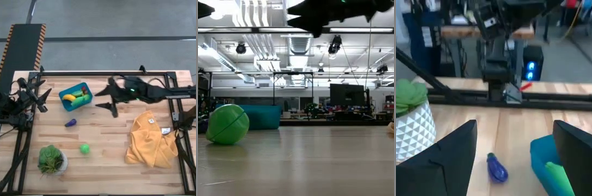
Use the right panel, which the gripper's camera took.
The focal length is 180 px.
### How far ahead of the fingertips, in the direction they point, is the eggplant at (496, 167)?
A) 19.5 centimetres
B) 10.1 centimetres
A)

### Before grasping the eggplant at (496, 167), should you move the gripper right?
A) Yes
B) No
B)

